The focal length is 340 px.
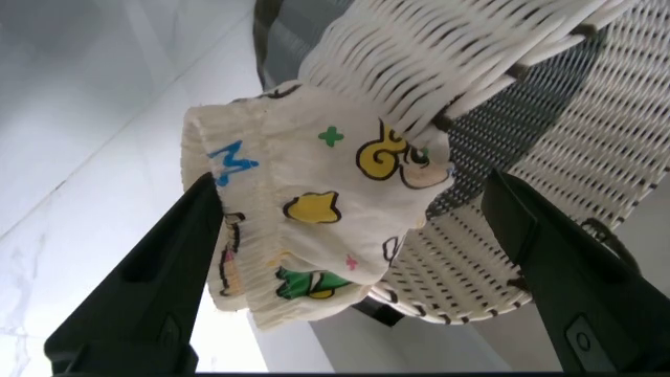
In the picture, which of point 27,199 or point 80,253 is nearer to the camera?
point 27,199

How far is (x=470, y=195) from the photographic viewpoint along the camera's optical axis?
46.5 centimetres

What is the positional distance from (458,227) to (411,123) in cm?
31.0

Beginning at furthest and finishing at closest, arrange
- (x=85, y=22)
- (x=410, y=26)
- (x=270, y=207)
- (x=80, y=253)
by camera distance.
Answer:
(x=80, y=253) > (x=85, y=22) > (x=410, y=26) > (x=270, y=207)

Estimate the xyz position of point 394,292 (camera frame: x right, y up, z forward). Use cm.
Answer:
(4.3, -7.2, 23.6)

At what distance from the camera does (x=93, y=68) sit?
428mm

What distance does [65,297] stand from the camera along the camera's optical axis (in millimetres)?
628

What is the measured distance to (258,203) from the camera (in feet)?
0.405

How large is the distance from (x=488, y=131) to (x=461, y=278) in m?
0.274

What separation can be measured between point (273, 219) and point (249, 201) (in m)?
0.012

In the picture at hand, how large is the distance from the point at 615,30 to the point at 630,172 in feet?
0.563

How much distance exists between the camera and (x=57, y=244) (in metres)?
0.561

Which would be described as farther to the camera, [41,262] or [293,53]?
[41,262]

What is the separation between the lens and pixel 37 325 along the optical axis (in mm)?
628

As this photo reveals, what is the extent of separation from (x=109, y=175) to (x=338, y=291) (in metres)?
0.515

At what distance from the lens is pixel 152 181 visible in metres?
0.567

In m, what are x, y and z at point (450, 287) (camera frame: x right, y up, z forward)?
(0.114, -0.096, 0.329)

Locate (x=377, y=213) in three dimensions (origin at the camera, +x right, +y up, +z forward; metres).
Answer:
(0.018, -0.010, 0.136)

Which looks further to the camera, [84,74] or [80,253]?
[80,253]

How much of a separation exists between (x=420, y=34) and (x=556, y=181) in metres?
0.365

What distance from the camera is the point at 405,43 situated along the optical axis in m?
0.178

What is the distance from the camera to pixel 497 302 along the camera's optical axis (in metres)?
0.329

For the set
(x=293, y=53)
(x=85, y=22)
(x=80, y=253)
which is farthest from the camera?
(x=80, y=253)
